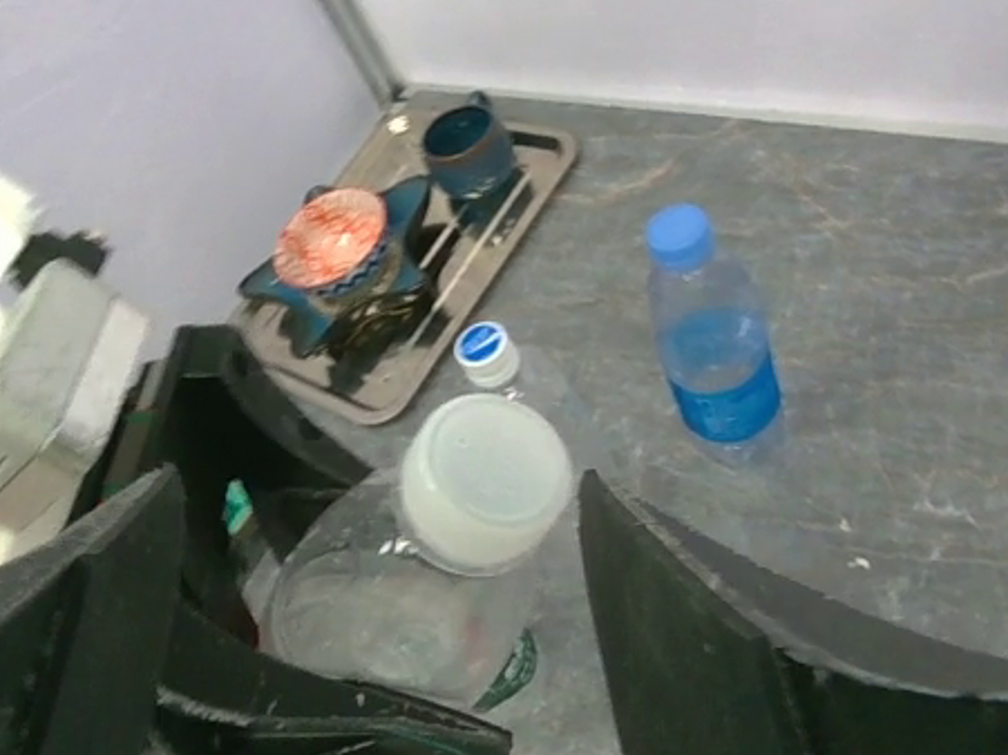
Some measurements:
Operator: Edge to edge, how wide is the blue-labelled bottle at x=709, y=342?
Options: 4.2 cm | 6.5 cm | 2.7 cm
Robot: 6.5 cm
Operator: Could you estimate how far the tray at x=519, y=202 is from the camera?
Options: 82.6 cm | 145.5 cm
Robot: 82.6 cm
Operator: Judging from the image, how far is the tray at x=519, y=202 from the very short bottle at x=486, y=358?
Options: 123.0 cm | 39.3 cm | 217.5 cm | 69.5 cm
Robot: 39.3 cm
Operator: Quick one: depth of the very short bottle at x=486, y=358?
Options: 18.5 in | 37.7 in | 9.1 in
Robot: 18.5 in
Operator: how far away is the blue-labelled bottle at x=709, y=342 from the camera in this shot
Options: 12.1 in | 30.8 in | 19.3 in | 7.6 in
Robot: 19.3 in
